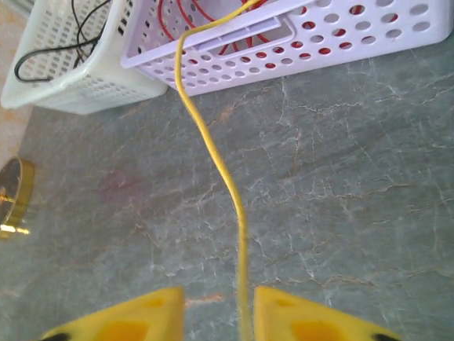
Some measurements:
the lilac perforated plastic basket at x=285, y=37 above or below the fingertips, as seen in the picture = above
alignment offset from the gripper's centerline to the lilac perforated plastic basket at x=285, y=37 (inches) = right: 1.9, up: 2.9
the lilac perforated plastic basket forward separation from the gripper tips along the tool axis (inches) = 7.1
